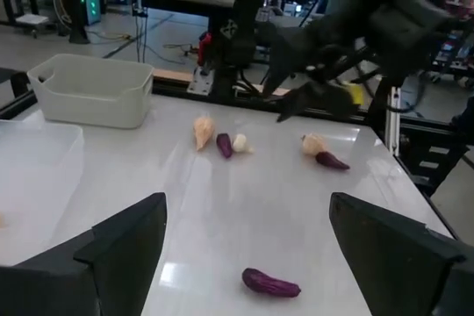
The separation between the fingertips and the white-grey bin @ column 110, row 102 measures 44.5cm.
